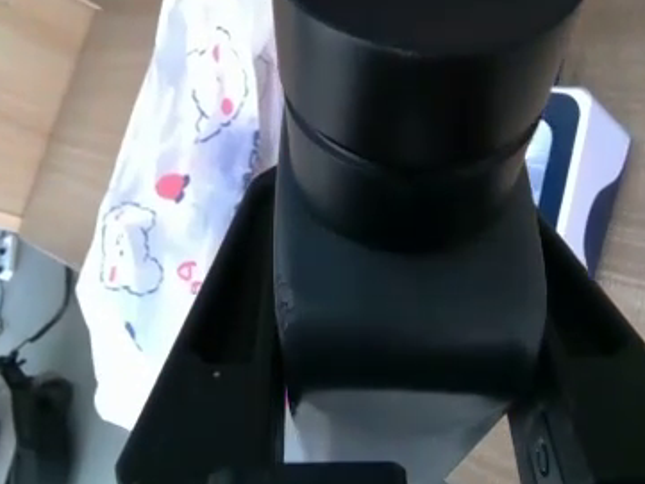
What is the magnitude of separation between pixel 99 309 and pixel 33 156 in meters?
0.494

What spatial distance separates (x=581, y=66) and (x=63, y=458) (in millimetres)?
2023

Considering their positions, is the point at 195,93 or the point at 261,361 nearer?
the point at 261,361

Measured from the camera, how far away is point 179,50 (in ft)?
1.532

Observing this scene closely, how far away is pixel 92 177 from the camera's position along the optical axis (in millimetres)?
706

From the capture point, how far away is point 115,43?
2.433ft

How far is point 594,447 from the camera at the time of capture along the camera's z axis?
70 mm

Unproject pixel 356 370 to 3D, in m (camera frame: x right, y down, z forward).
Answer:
(0.005, 0.017, 0.078)

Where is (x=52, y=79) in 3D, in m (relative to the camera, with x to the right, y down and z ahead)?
(-0.366, -0.222, 0.784)

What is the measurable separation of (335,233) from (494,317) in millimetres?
24

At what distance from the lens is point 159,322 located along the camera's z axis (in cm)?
42.6

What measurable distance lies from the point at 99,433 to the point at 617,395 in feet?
6.516

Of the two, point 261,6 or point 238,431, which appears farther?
point 261,6

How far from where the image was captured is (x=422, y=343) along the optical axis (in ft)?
0.250

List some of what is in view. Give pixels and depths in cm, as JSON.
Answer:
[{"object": "scanner", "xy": [581, 163], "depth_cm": 26.0}, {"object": "bag", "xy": [188, 163], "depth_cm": 46.9}, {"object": "bottle", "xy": [429, 38], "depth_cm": 5.0}]

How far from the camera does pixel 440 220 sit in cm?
7.2

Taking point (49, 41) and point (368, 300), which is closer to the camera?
point (368, 300)

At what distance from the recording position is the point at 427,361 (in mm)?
77
